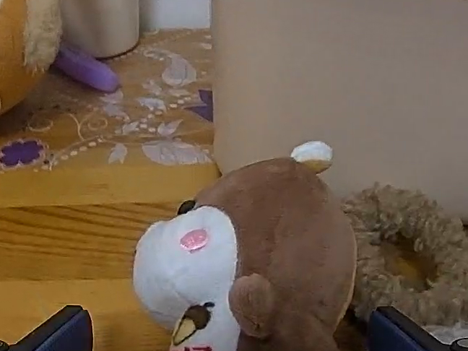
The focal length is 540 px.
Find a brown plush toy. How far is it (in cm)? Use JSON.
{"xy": [250, 272], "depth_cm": 13.8}
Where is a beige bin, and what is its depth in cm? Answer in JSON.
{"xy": [467, 70], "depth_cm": 19.2}
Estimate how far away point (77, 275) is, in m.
0.221
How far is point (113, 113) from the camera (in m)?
0.328
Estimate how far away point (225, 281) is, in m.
0.142
